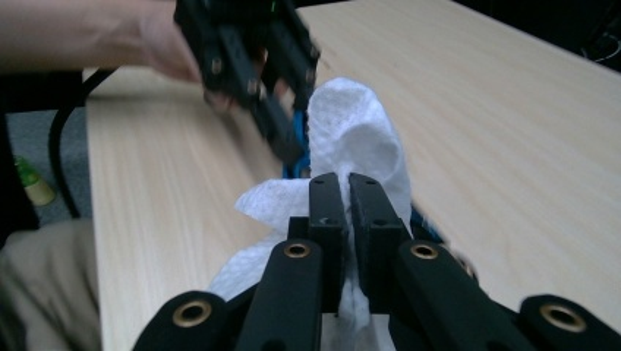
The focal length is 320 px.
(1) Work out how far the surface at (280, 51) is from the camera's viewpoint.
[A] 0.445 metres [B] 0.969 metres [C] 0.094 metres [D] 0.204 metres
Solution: D
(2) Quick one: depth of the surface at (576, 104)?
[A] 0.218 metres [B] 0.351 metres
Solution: B
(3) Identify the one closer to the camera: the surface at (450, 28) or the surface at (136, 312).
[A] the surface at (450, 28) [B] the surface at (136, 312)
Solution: B
